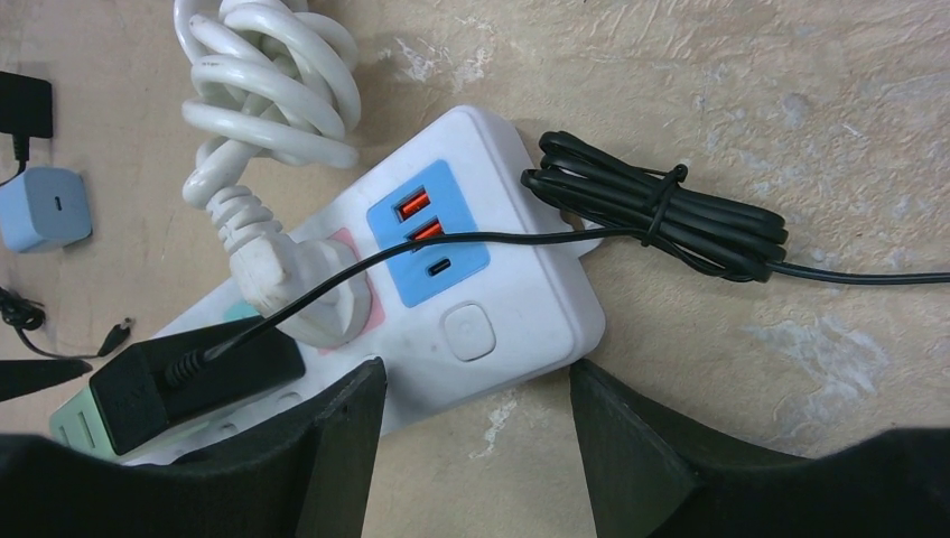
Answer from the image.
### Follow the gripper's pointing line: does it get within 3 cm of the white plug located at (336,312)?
no

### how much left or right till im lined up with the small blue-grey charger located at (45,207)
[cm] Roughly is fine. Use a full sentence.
For the fingers to line up with the small blue-grey charger located at (45,207), the hand should shift 24 cm left.

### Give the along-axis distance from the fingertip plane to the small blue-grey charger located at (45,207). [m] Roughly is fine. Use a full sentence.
Depth-wise, along the approach, the small blue-grey charger located at (45,207) lies in front of the fingers by 0.13 m.

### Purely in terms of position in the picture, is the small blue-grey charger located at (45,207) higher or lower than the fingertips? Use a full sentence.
In the picture, the small blue-grey charger located at (45,207) appears higher than the fingertips.

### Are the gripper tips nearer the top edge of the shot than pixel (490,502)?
Yes.

